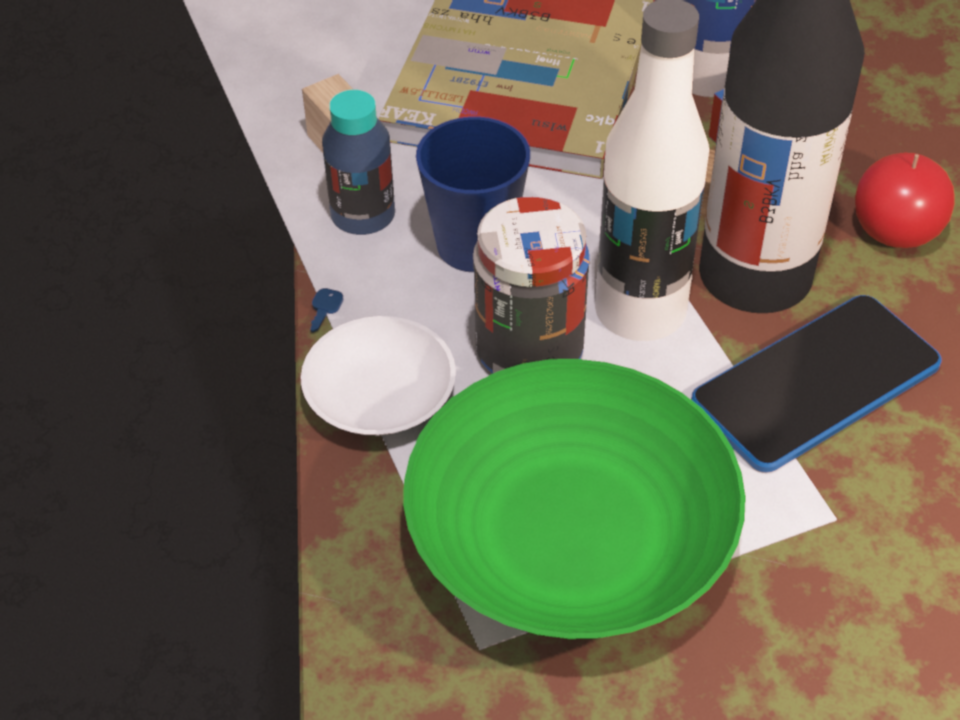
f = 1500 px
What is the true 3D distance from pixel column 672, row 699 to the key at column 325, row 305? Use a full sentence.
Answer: Measured in 3D, the distance from pixel column 672, row 699 to the key at column 325, row 305 is 34.9 cm.
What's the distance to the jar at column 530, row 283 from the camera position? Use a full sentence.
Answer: Relative to the camera, the jar at column 530, row 283 sits at a depth of 86.4 cm.
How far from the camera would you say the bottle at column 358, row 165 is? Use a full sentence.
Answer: Relative to the camera, the bottle at column 358, row 165 sits at a depth of 97.8 cm.
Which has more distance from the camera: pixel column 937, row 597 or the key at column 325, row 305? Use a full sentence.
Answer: From the camera's viewpoint, the farther of the key at column 325, row 305 and pixel column 937, row 597 is the key at column 325, row 305.
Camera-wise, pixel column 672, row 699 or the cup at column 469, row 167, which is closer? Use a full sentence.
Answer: Of the cup at column 469, row 167 and pixel column 672, row 699, the one nearer the lens is pixel column 672, row 699.
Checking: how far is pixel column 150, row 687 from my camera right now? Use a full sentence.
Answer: The depth of pixel column 150, row 687 is 159.3 cm.
